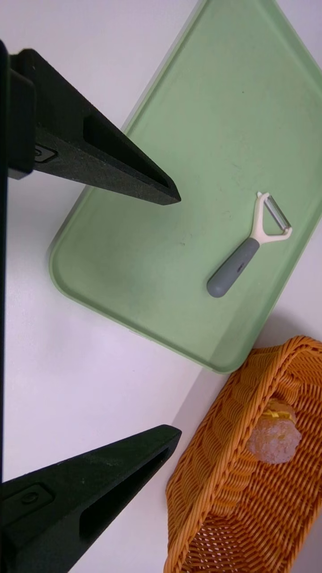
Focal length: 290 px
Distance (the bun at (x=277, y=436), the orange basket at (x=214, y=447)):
79 millimeters
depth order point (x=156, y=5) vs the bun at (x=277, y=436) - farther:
the bun at (x=277, y=436)
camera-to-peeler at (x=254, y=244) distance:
341 millimeters
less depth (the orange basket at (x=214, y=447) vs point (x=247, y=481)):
the orange basket at (x=214, y=447)
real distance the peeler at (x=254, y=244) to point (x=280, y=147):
128 millimeters
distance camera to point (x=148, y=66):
280 millimeters
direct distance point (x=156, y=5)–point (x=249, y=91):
126 millimeters
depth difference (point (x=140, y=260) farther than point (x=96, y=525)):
227 millimeters
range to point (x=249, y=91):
326 millimeters
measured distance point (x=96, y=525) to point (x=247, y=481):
416 millimeters
